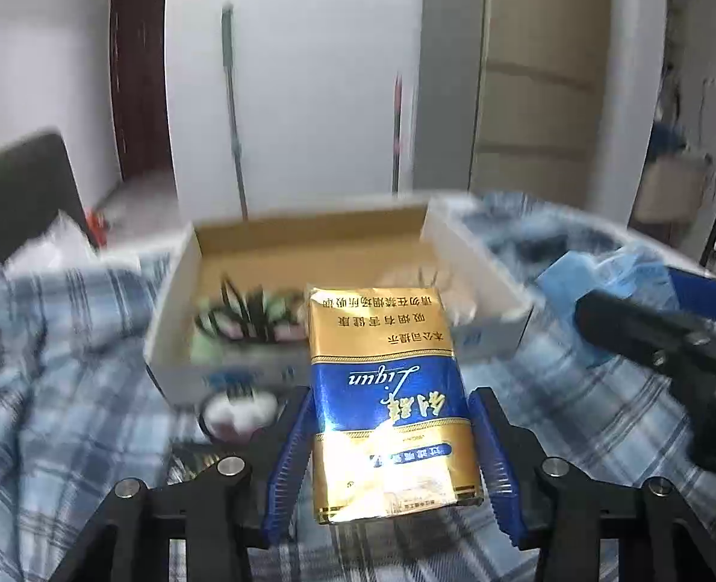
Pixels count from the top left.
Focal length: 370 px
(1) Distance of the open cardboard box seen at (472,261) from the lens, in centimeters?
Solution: around 29.8 centimeters
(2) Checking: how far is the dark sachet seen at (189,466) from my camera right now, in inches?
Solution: around 5.8 inches
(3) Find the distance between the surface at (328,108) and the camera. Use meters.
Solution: around 1.266 meters
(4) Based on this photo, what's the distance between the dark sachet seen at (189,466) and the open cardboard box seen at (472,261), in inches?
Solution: around 10.0 inches
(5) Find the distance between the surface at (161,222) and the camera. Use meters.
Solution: around 2.407 meters
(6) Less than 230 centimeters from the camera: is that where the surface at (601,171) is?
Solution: yes
